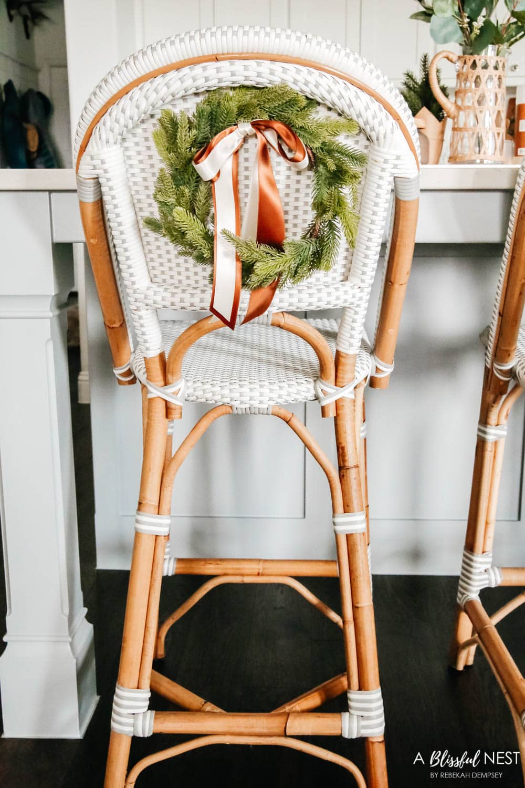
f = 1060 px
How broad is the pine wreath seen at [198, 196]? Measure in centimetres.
28.4cm
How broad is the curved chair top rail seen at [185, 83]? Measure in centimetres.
47.3cm
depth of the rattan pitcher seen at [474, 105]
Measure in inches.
89.0in
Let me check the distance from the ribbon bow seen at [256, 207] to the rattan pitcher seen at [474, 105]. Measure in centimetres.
97.5cm
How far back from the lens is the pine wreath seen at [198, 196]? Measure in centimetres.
147.3cm
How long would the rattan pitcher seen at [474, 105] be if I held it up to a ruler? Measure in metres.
0.233m
